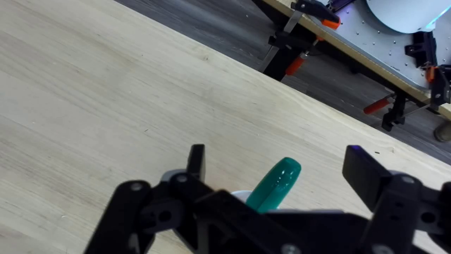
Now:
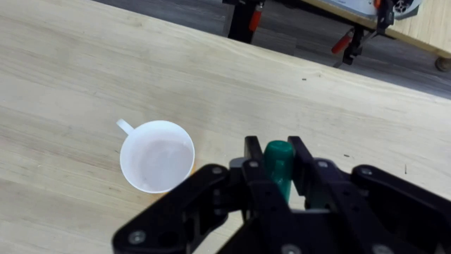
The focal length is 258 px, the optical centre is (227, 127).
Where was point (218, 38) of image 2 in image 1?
[289, 89]
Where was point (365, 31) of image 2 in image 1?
[408, 100]
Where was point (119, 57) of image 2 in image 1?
[179, 92]
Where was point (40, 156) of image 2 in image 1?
[67, 203]
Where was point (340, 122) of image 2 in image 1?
hidden
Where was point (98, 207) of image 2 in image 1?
out of view
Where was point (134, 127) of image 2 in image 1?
hidden
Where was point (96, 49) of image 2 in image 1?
[154, 78]
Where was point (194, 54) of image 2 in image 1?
[262, 103]
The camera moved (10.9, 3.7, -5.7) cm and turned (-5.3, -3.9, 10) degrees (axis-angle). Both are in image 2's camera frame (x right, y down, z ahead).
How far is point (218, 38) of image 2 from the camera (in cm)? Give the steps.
In image 1: (289, 89)
Lens distortion: small
Corrected for the turn = (289, 89) rotated by (5.3, 3.9, -10) degrees = (299, 51)
Shift in x = 299 - 218 = 81 px
Pixels from centre = 299 - 227 = 72 px
Depth = (focal length · move right - pixels from centre · move ahead) / shift = (258 · 10.9 - 72 · (-5.7)) / 81 = (2812.2 - (-410.4)) / 81 = 3222.6 / 81 = 39.8 cm
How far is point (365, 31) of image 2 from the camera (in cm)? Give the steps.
In image 1: (408, 100)
Lens distortion: small
Corrected for the turn = (408, 100) rotated by (5.3, 3.9, -10) degrees = (429, 38)
Shift in x = 429 - 365 = 64 px
Pixels from centre = 429 - 227 = 202 px
Depth = (focal length · move right - pixels from centre · move ahead) / shift = (258 · 10.9 - 202 · (-5.7)) / 64 = (2812.2 - (-1151.4)) / 64 = 3963.6 / 64 = 61.9 cm
